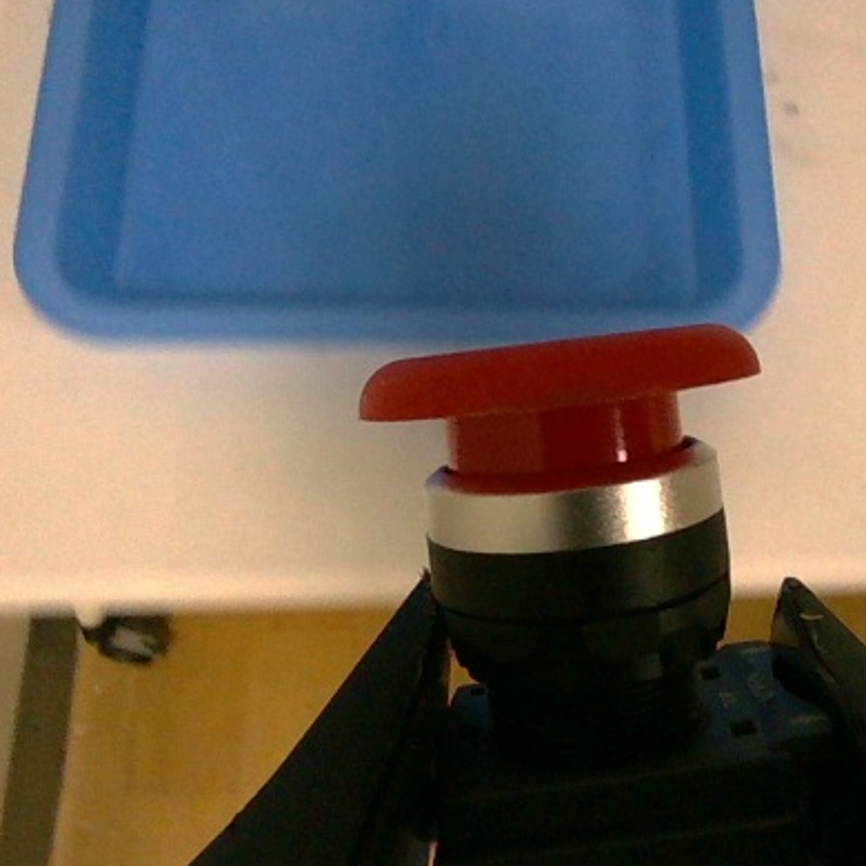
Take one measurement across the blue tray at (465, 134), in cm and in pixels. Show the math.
True size ≈ 25.9 cm
Edges: (41, 93), (760, 93)
Size in the image = 760 - 41 = 719 px
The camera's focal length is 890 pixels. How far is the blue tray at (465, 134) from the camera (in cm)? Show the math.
Depth = focal length × true size / size in the image = 890 × 25.9 / 719 = 32.1 cm
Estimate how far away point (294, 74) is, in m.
0.352
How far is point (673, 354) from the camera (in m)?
0.077
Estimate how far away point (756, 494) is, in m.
0.321
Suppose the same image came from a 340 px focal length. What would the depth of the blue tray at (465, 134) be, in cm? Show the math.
Depth = focal length × true size / size in the image = 340 × 25.9 / 719 = 12.2 cm
